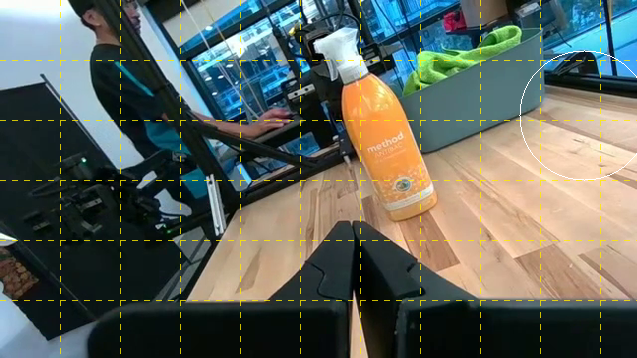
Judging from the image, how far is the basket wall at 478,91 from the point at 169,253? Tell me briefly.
Somewhere around 2.97 m.
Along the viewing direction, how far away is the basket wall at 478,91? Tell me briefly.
Roughly 0.53 m.
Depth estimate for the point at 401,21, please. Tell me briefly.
3.59 m from the camera.
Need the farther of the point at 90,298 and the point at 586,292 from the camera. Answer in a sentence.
The farther one is the point at 90,298.
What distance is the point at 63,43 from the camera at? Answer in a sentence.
That's 2.65 m.
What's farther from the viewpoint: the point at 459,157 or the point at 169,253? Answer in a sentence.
The point at 169,253 is the farther one.
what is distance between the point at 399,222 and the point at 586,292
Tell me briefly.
Estimated: 0.22 m.
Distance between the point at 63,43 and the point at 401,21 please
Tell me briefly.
Straight line: 3.24 m.
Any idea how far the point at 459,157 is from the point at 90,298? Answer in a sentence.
That's roughly 2.48 m.
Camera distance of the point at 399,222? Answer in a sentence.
It's about 0.44 m away.
